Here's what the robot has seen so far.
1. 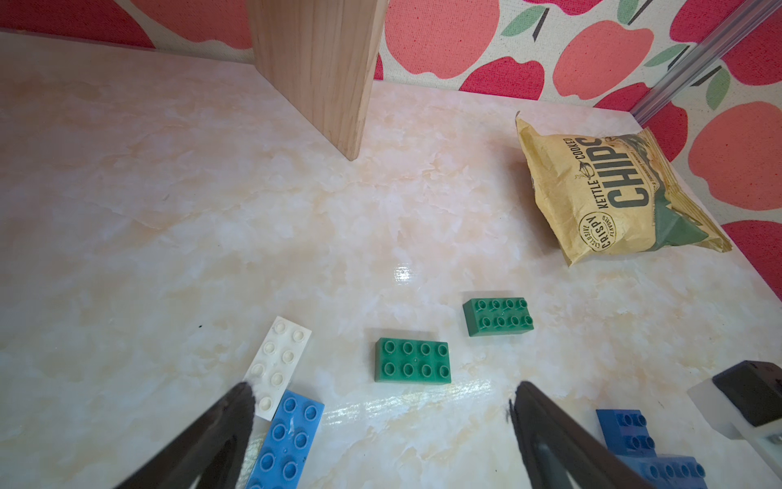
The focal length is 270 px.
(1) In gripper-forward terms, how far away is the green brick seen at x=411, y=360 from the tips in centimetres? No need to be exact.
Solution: Around 10 cm.
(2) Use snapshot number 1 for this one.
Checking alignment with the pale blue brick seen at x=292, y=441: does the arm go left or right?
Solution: Left.
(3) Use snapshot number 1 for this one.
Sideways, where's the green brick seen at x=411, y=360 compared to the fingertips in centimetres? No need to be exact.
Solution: 2 cm to the right.
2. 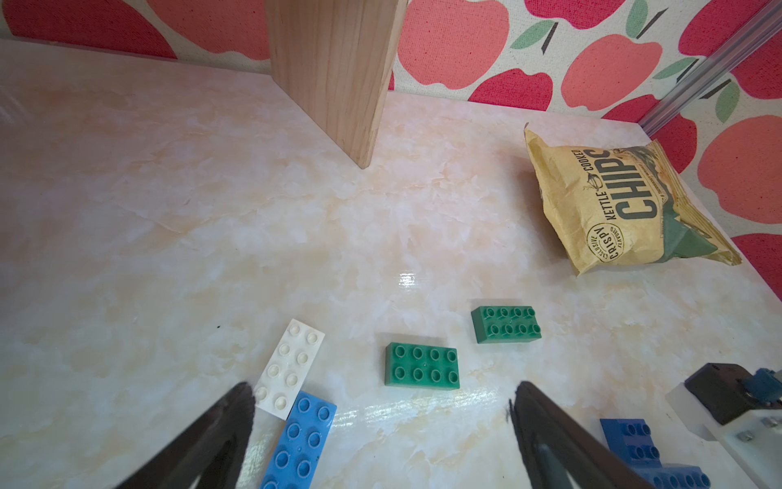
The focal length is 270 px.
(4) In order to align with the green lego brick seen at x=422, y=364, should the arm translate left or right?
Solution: Right.
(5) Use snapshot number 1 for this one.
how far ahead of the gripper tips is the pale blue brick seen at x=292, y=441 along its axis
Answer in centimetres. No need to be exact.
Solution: Around 5 cm.
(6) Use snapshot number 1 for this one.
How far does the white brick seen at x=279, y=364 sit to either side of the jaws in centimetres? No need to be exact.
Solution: 8 cm to the left.
